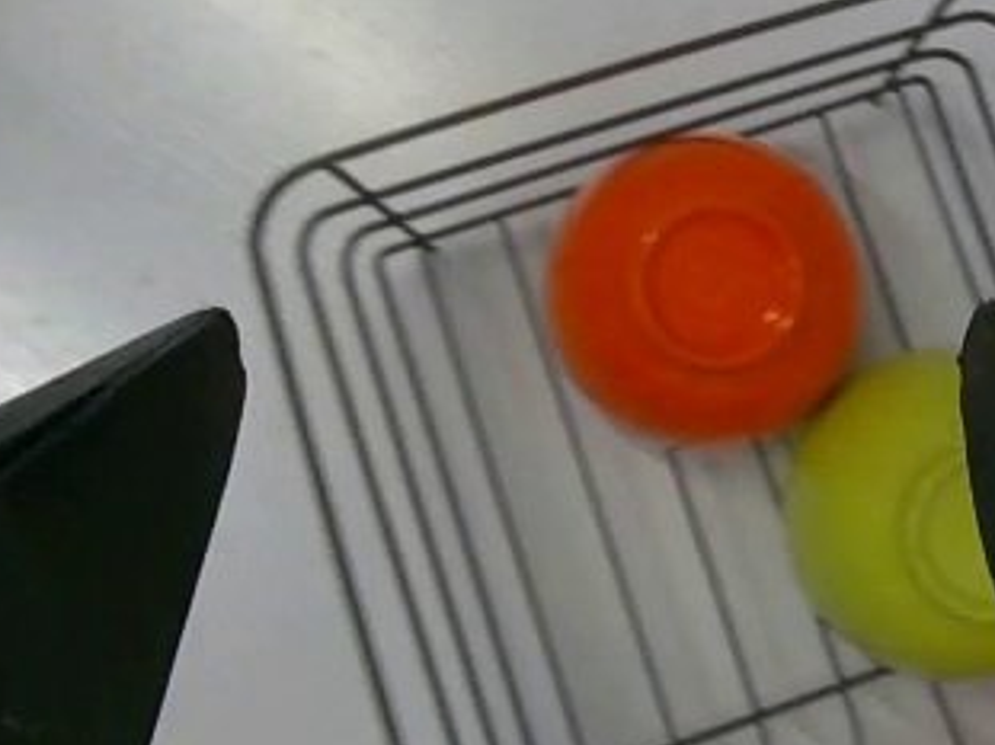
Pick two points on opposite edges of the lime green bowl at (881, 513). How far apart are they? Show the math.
Actual size ≈ 9.3 cm
Edge pixels: (859, 376), (913, 672)
Size in the image = sqrt((913 - 859)^2 + (672 - 376)^2) = 301 px
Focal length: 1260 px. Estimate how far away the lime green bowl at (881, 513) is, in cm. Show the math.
Depth = focal length * actual size / size in the image = 1260 * 9.3 / 301 = 38.9 cm
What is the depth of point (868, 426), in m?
0.399
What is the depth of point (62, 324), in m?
0.453
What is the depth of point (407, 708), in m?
0.441
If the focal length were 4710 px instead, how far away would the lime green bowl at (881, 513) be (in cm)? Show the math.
Depth = focal length * actual size / size in the image = 4710 * 9.3 / 301 = 145.5 cm
